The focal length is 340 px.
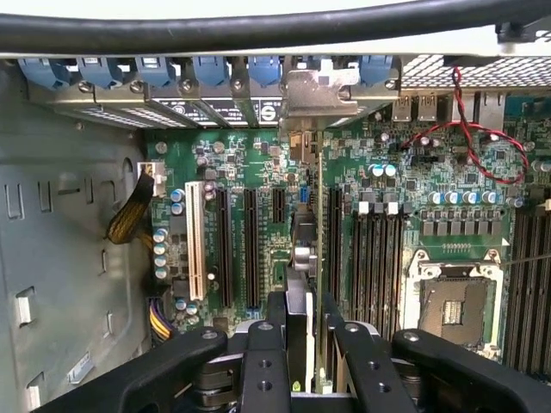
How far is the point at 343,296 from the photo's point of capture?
26.1 centimetres

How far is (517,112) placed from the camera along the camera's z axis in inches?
9.52

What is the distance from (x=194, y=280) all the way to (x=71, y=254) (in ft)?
0.305

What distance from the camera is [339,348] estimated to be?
9.8cm

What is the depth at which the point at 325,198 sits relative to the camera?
0.829ft

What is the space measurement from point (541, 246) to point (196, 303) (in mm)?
267

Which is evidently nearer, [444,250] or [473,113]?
[473,113]

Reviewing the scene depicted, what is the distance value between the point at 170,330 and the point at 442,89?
9.03 inches

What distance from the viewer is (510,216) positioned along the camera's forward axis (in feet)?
0.838

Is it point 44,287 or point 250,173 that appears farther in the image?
point 250,173

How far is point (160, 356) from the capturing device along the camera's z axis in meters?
0.089

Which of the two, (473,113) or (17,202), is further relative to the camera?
(473,113)

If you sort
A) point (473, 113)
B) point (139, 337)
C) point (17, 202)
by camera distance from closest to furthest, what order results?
point (17, 202), point (473, 113), point (139, 337)

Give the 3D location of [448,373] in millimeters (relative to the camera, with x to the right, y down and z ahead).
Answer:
(46, 43, 89)

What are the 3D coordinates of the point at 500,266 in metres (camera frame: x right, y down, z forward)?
(0.173, 0.043, 0.257)

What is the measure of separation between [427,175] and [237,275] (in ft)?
0.528

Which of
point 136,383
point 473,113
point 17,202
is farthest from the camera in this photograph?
point 473,113

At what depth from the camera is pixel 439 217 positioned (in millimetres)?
253

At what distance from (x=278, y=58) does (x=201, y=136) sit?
0.137 m

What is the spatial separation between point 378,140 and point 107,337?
22.1cm

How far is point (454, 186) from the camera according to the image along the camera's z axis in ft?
0.826

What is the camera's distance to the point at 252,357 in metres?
0.089

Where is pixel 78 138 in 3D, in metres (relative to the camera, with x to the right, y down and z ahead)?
(-0.100, -0.037, 0.171)
